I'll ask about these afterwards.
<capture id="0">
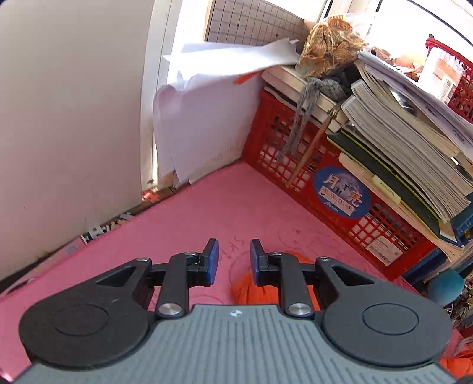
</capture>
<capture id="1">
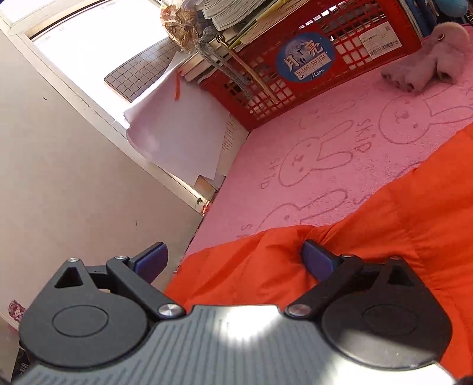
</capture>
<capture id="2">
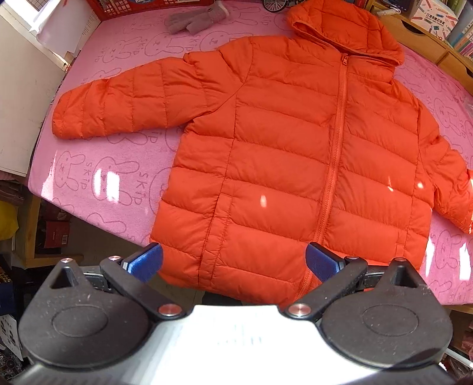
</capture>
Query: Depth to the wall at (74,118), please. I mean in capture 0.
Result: 139 mm
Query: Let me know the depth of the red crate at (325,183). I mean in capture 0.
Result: 335 mm
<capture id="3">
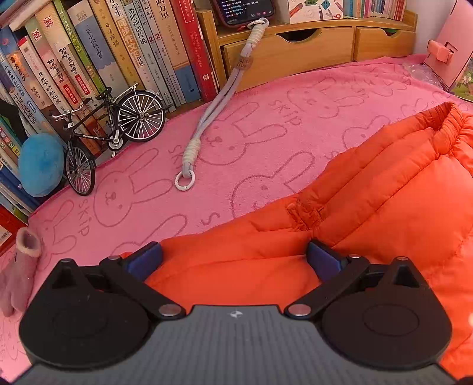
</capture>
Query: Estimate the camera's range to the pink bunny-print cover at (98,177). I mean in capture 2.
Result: 345 mm
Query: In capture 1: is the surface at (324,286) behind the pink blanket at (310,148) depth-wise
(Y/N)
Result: N
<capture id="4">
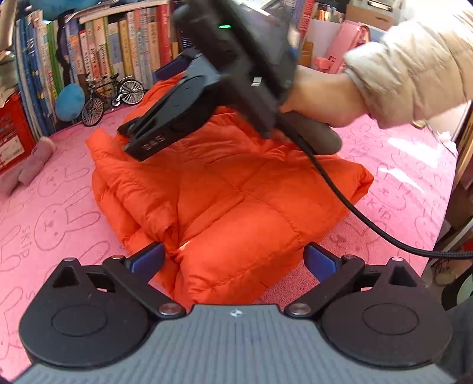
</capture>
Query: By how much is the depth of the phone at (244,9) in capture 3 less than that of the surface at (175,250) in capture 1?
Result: 101 mm
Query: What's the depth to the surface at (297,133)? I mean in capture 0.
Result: 299 mm
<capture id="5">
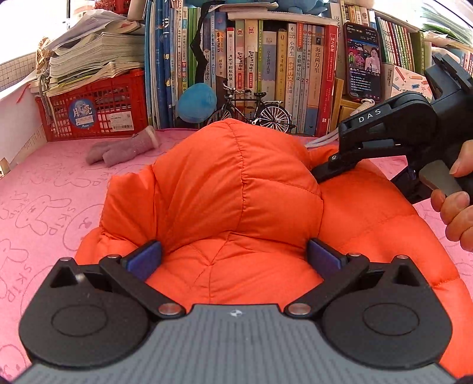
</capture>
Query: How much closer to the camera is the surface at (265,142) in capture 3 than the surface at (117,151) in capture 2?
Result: 119 mm
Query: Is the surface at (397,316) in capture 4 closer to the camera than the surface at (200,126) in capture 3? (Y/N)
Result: Y
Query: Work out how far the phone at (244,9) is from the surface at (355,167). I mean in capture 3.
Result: 229 mm
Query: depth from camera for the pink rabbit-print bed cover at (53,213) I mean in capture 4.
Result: 214 mm
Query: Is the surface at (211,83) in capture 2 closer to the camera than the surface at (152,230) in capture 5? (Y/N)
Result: N
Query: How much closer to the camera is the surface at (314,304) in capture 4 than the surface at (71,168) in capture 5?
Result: 256 mm
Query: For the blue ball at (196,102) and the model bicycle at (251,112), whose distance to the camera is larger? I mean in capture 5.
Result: the model bicycle
